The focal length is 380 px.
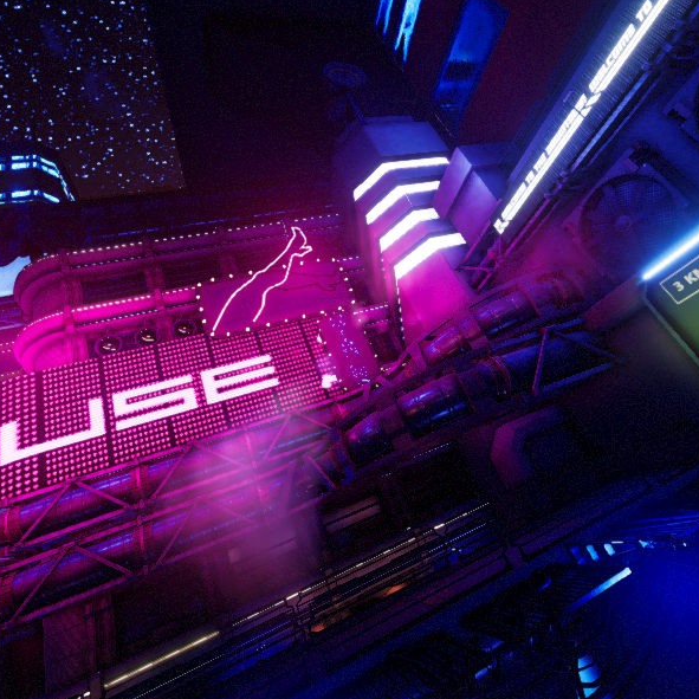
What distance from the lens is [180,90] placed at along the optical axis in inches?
1849

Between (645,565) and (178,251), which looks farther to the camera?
(178,251)

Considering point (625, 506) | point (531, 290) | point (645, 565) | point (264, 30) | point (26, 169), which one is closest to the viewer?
point (625, 506)

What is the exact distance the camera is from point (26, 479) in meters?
17.7

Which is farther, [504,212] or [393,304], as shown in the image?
[393,304]

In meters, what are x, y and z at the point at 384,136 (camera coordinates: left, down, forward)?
(-2.69, -16.20, 28.27)

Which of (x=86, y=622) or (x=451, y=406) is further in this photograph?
(x=86, y=622)

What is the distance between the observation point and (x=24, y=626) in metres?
15.7

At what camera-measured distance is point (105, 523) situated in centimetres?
1900

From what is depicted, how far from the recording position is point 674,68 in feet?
40.2

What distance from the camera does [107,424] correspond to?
1944 centimetres

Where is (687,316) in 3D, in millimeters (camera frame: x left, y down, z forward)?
(-10135, -1013, 11432)

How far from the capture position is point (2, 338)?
5874 centimetres

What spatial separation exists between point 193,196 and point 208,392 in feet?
75.8

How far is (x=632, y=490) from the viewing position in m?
13.0

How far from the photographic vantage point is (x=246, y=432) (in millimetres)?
19380

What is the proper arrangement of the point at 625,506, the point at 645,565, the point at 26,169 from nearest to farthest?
the point at 625,506
the point at 645,565
the point at 26,169

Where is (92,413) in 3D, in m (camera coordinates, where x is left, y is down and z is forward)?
(13.29, 3.27, 19.56)

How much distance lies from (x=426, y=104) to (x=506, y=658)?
38.8 metres

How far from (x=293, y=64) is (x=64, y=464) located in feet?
140

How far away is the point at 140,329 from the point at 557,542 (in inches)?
926

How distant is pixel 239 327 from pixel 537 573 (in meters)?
19.4

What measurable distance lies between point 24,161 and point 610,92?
4136 inches
